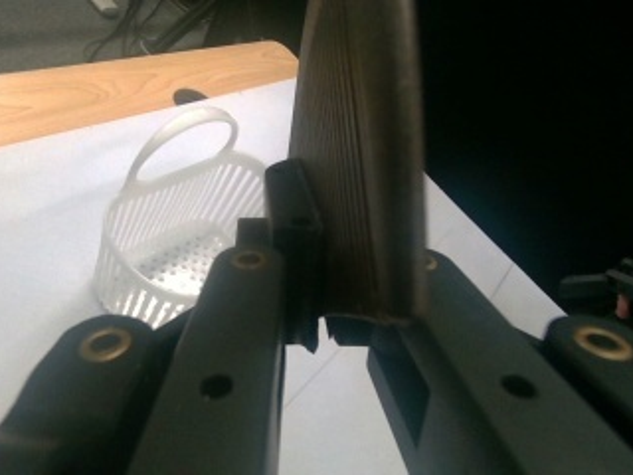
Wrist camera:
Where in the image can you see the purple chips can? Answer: Not in the image.
